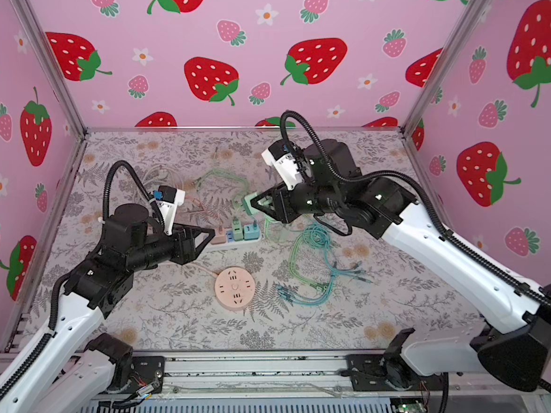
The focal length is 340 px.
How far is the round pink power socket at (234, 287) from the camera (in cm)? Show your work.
Endpoints: (214, 287), (254, 287)
Physical size ≈ 10.1 cm
Apparent size = 254 − 214 = 40 px
Distance = focal length × physical size / apparent size = 340 × 10.1 / 40 = 85.8 cm
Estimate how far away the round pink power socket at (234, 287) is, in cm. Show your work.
Endpoints: (234, 267), (234, 307)
Physical size ≈ 9.6 cm
Apparent size = 307 − 267 = 40 px
Distance = focal length × physical size / apparent size = 340 × 9.6 / 40 = 81.6 cm
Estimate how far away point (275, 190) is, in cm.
63.5
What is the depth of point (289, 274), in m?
0.907
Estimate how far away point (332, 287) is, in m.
0.872
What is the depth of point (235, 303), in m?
0.833
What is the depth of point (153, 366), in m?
0.762
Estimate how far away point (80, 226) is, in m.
0.999
